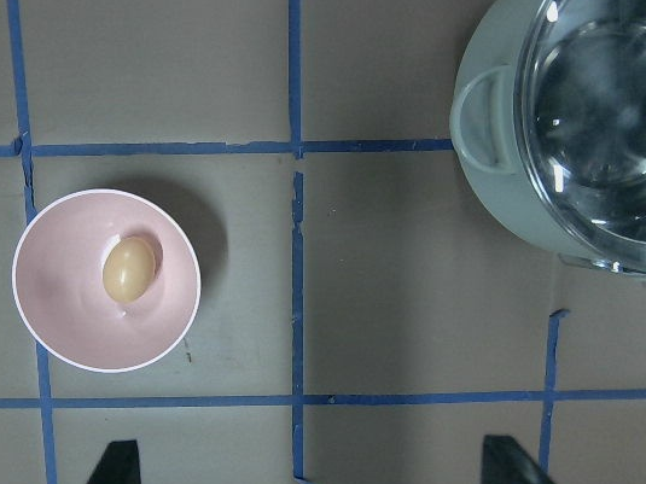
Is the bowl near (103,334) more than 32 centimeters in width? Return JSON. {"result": false}
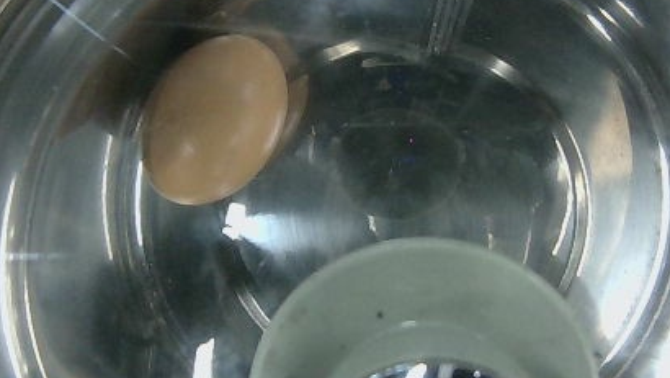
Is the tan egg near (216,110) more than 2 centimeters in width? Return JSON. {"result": true}
